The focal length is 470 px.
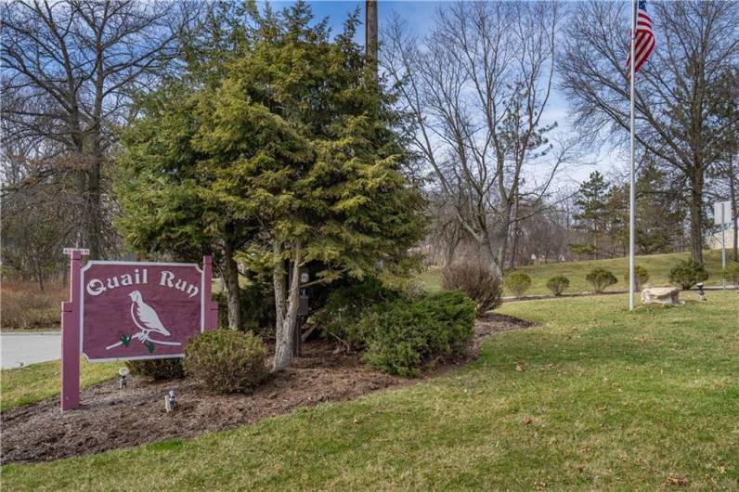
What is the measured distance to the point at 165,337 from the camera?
4906mm

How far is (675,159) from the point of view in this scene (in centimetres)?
2217

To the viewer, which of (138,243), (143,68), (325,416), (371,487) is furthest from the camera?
(143,68)

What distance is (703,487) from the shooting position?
2668 mm

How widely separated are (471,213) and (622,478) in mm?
23689

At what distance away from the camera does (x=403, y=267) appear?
17.5ft

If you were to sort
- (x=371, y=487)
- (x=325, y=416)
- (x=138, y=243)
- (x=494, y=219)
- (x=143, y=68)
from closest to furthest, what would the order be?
(x=371, y=487)
(x=325, y=416)
(x=138, y=243)
(x=143, y=68)
(x=494, y=219)

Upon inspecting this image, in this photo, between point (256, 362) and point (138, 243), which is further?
point (138, 243)

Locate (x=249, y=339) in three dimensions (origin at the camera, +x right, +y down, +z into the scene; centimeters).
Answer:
(-116, 90, 456)

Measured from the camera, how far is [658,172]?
22.3 meters

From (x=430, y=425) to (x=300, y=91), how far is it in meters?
3.65

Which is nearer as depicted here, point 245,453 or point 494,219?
point 245,453

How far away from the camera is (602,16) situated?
21969 millimetres

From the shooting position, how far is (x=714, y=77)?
21.0 metres

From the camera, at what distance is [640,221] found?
1537 inches

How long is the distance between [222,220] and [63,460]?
8.91 feet

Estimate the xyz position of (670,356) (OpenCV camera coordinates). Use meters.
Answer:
(3.65, 1.35, 5.73)

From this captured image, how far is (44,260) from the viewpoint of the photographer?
14.1 metres

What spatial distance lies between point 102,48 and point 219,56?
10.2 m

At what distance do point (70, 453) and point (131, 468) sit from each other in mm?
692

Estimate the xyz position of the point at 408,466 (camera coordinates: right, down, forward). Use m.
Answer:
(0.24, 1.39, 2.97)

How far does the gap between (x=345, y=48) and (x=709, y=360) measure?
563 cm

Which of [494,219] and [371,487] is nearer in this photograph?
[371,487]
